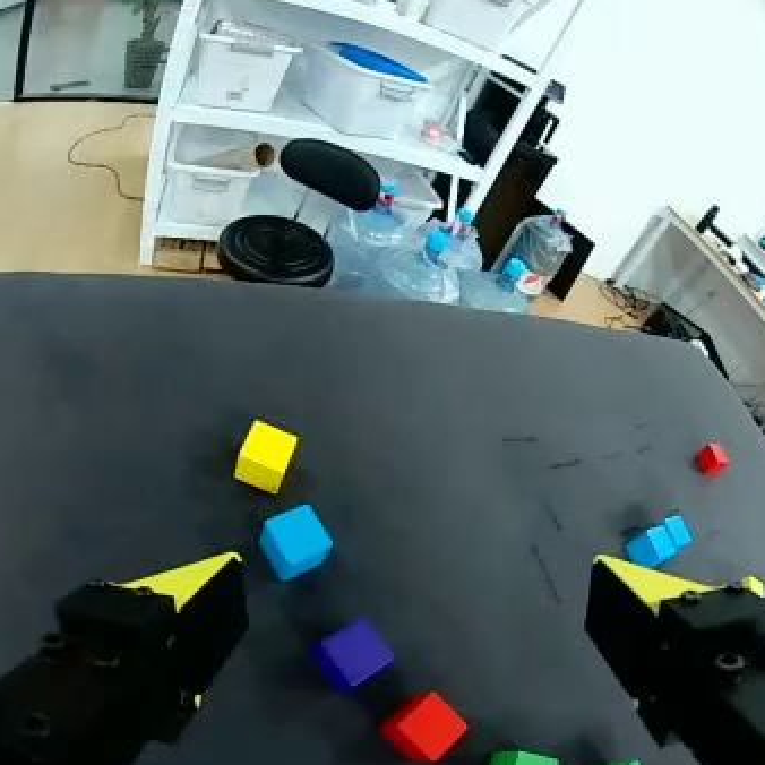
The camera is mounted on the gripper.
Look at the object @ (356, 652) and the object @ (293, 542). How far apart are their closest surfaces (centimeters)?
4

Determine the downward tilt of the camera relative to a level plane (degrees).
42

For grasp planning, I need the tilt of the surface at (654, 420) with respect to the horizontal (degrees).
0

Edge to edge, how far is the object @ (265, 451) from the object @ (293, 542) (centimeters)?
2

